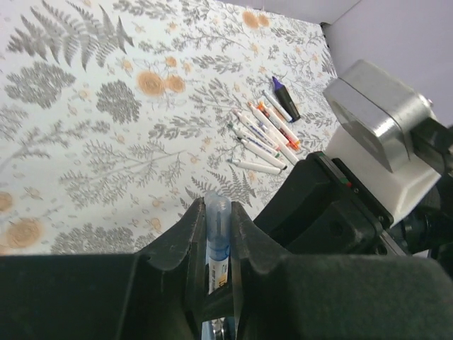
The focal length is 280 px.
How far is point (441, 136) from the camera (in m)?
0.109
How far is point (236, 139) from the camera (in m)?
0.470
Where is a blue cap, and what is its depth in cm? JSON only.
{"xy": [217, 216], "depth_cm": 13.0}
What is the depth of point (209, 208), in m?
0.131
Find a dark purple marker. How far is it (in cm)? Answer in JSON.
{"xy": [284, 98], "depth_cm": 54.2}
